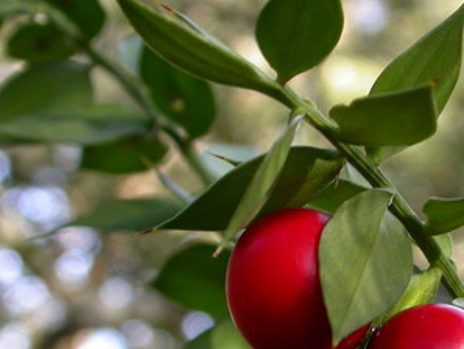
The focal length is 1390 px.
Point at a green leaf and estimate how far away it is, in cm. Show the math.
Position in the image: (239, 179)
Opposite edges: (156, 228), (341, 159)
Size in pixels = sqrt((341 - 156)**2 + (228 - 159)**2) = 197 px
True size ~ 1.5 cm
Distance = focal length * true size / size in pixels = 1390 * 1.5 / 197 = 10.6 cm
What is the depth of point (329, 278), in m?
0.099
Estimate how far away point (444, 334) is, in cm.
10.3
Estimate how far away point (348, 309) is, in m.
0.098
